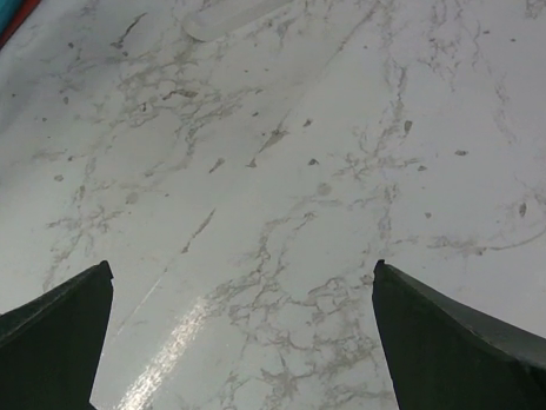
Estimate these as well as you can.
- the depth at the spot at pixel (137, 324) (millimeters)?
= 413
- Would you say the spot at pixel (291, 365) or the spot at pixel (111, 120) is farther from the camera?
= spot at pixel (111, 120)
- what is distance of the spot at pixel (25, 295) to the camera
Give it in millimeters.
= 437
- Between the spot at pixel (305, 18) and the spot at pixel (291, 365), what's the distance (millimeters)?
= 383
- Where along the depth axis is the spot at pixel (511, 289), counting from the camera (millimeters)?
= 391
